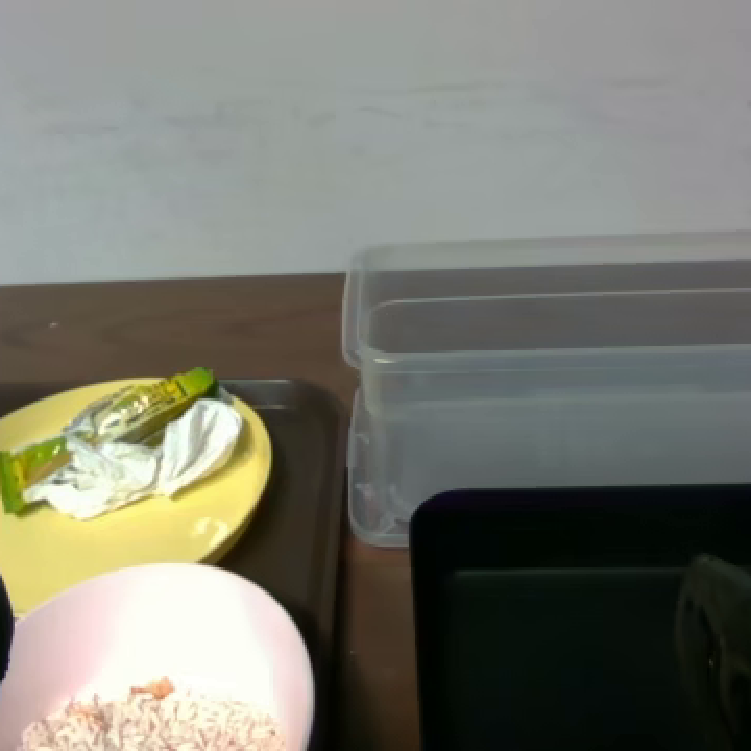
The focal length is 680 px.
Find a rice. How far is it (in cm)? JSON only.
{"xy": [165, 718], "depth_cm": 24.9}
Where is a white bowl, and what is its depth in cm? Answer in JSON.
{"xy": [176, 622], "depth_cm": 26.6}
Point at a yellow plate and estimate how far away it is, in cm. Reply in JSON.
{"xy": [46, 549], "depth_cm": 33.6}
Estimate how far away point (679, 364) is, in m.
0.280
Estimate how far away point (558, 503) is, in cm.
29.5
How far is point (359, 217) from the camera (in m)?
0.595
